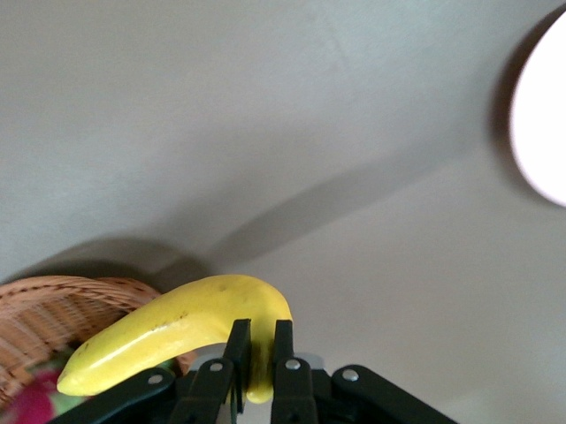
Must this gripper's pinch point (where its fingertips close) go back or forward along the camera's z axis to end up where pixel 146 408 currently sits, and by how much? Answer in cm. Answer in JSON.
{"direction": "back", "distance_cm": 6.3}

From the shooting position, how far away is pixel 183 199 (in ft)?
1.139

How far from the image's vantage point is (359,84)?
1.025 ft

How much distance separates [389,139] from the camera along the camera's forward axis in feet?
1.072

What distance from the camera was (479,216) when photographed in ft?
1.144

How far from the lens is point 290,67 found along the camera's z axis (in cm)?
30.9

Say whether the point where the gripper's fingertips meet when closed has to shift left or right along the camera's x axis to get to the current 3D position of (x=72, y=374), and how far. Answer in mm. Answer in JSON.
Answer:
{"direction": "left", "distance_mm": 124}

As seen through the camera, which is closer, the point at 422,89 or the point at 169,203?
the point at 422,89

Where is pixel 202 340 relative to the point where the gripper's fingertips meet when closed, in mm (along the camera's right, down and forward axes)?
(-34, 10, 22)

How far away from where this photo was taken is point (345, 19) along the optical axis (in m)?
0.296

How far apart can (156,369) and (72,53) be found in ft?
1.033

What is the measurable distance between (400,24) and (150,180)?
274 mm

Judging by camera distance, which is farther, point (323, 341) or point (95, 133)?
point (323, 341)

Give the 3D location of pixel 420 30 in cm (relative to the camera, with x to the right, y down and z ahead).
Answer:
(11.9, -16.1, 29.8)

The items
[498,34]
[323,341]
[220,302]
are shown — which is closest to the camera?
[220,302]

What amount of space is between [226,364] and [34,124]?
1.092 feet

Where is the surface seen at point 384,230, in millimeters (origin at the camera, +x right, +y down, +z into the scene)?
(103, 17, 355)

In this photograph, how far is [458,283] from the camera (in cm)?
37.2

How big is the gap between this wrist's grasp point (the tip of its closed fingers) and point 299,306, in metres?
0.226

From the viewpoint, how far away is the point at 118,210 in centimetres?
35.1

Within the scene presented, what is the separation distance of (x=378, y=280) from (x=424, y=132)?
160 millimetres

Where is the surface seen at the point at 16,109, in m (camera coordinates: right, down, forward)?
(-0.255, -0.098, 0.322)

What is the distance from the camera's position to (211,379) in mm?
110

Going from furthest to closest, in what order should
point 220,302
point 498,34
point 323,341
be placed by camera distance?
point 323,341 → point 498,34 → point 220,302

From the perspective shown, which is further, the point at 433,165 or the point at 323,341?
the point at 323,341

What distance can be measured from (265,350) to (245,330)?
0.012m

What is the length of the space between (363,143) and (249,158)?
11.0 centimetres
